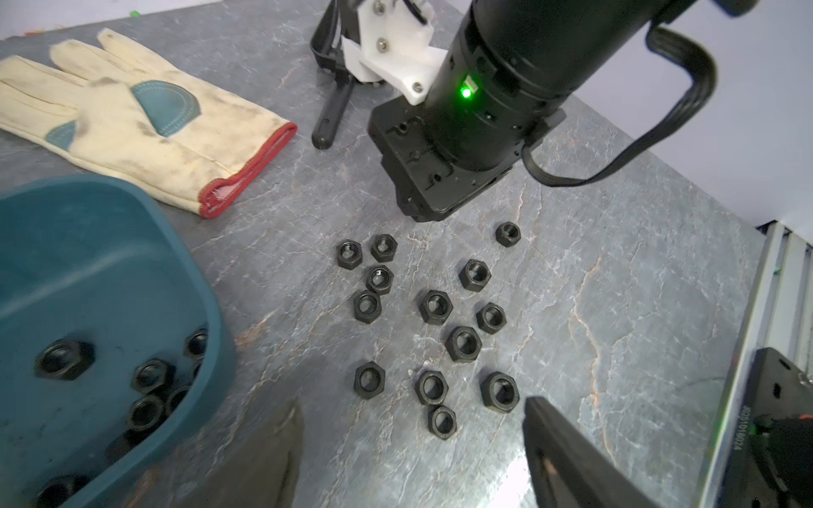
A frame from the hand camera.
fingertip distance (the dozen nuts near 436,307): 146 mm.
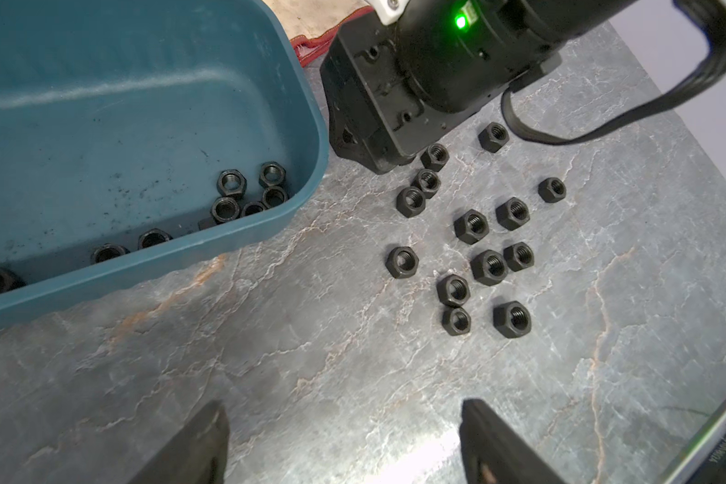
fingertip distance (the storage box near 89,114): 247 mm.
